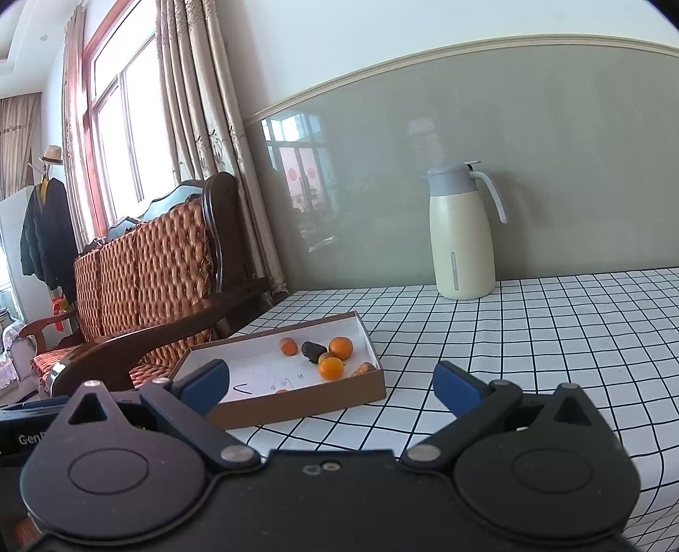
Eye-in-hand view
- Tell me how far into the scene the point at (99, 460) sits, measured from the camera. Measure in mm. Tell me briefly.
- In camera coordinates, the point at (99, 460) has a depth of 43 mm.
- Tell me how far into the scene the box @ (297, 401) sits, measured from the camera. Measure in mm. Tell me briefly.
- In camera coordinates, the box @ (297, 401) has a depth of 374 mm.
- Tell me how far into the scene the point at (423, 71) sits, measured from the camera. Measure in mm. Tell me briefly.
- In camera coordinates, the point at (423, 71) has a depth of 601 mm.
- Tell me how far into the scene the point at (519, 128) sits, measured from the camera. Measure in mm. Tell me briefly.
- In camera coordinates, the point at (519, 128) has a depth of 547 mm.
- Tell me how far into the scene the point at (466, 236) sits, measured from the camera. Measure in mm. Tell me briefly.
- In camera coordinates, the point at (466, 236) has a depth of 572 mm.
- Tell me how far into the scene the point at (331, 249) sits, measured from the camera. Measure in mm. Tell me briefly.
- In camera coordinates, the point at (331, 249) has a depth of 884 mm.
